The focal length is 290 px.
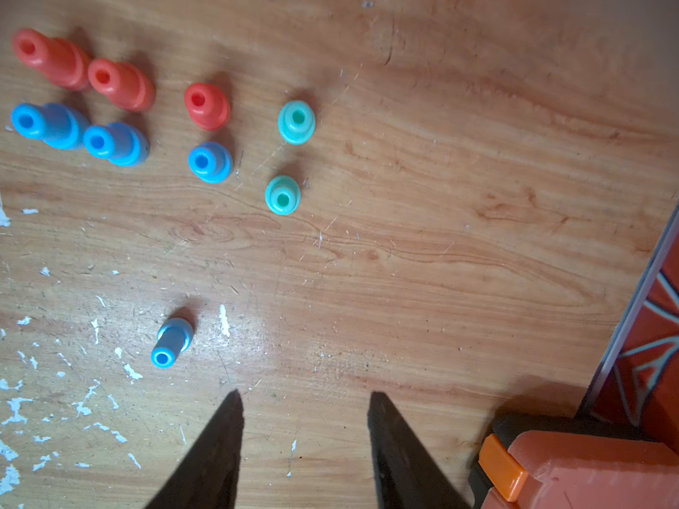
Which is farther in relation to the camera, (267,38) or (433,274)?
(433,274)

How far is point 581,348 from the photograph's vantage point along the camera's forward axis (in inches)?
12.43

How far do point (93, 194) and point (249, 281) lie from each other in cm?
12.8

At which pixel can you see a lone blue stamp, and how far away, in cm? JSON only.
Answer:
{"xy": [171, 341], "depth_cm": 20.0}

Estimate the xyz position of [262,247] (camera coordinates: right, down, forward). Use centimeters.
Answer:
(-6.2, -0.5, 22.3)

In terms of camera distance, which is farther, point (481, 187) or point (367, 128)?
point (481, 187)

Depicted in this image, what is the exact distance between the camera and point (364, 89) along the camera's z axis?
0.210 meters

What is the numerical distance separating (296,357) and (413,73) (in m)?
0.233

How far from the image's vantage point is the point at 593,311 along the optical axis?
30.6cm

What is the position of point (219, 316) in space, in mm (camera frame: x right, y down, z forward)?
(-102, 49, 231)

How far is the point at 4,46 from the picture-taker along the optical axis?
155 mm

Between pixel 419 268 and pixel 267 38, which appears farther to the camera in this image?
pixel 419 268

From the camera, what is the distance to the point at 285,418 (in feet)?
0.882

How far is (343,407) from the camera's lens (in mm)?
279

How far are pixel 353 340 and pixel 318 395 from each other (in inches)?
2.41

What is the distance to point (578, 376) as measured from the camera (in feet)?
1.068

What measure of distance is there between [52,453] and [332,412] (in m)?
0.255

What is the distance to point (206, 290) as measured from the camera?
223 millimetres
